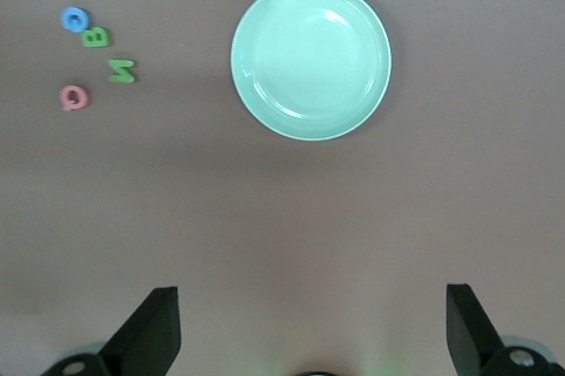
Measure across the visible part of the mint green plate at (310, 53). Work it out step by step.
Actual span ≈ 19.8 cm
Edges: (231, 60), (390, 60)
Span in pixels = 390 − 231 = 159 px
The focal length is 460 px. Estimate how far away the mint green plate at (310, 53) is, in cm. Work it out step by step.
Distance from the camera = focal length × actual span ÷ span in pixels = 460 × 19.8 ÷ 159 = 57.3 cm
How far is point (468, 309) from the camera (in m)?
0.127
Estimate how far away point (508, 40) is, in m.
0.570
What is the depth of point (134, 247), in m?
0.659
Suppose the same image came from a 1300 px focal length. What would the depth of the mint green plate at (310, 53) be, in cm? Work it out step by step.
Distance from the camera = focal length × actual span ÷ span in pixels = 1300 × 19.8 ÷ 159 = 161.9 cm
